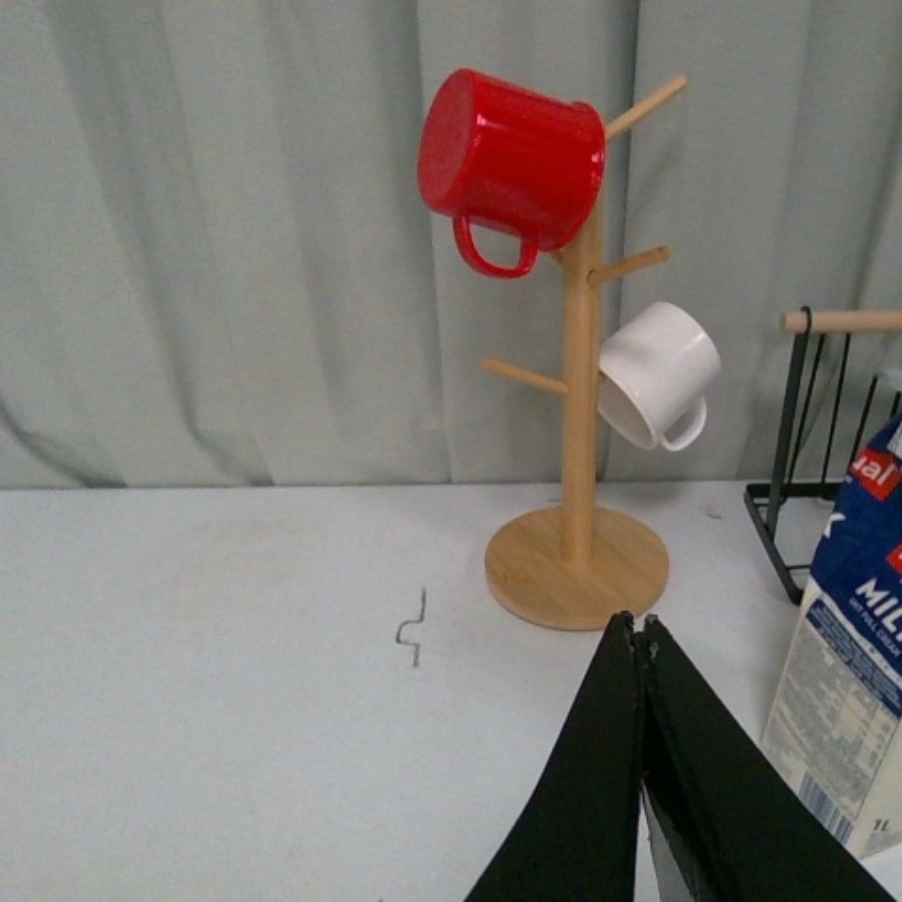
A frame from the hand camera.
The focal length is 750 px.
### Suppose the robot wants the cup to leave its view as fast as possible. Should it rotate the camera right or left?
left

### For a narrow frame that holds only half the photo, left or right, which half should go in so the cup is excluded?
left

